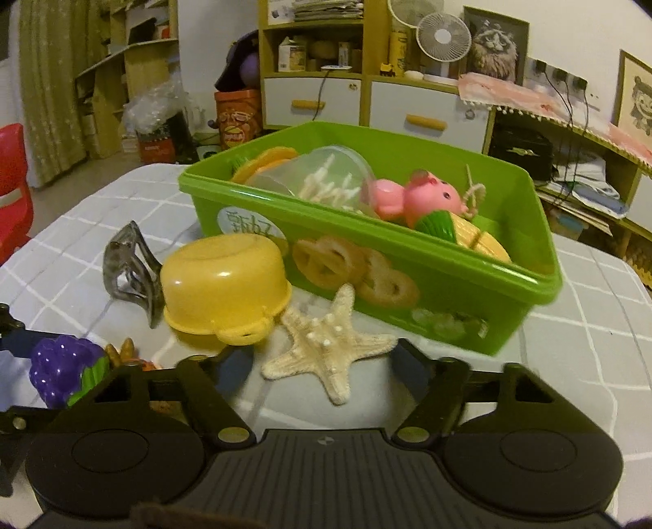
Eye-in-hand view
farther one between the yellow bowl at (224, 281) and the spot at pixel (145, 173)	The spot at pixel (145, 173).
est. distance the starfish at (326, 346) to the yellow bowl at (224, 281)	2.3 inches.
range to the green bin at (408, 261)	5.6 inches.
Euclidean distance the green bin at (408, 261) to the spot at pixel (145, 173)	17.2 inches.
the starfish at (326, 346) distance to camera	5.8 inches.
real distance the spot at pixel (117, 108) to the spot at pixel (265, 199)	91.5 inches.
